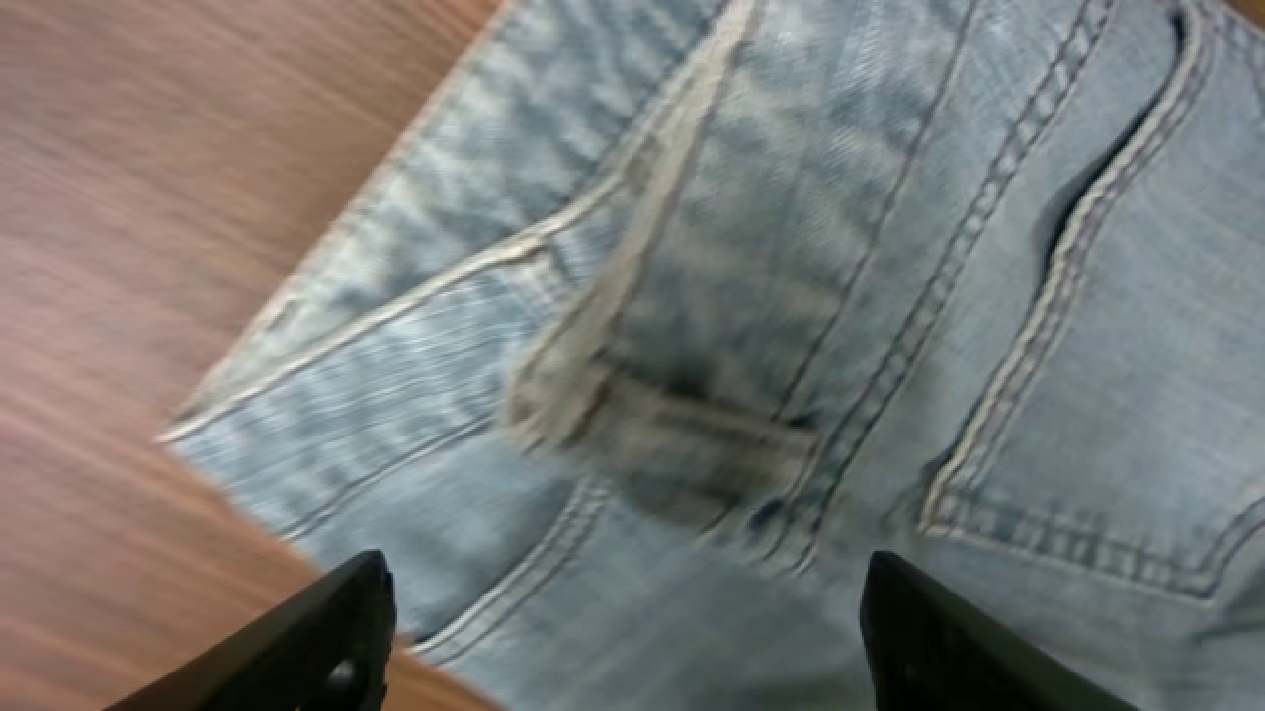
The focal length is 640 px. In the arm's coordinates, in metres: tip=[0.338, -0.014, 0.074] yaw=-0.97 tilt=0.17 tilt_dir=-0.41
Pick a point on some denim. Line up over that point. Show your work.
Denim: pixel (775, 295)
Going straight down, the gripper lands at: (584, 373)
Offset right in the picture ≈ 0.052 m
Offset up in the picture ≈ 0.020 m
Picture right, in the arm's axes = (cos(yaw), sin(yaw)) = (cos(-0.97), sin(-0.97)) = (0.565, -0.825)
Picture up, in the arm's axes = (-sin(yaw), cos(yaw)) = (0.825, 0.565)
Move = offset right × picture right + offset up × picture up = 0.052 × (0.565, -0.825) + 0.020 × (0.825, 0.565) = (0.046, -0.032) m
Target = tip + move = (0.338, -0.014) + (0.046, -0.032) = (0.384, -0.046) m
Distance to move = √(0.046² + (-0.032)²) = 0.056 m
Lined up already (within 0.02 m)? 0.056 ≥ 0.02, so no
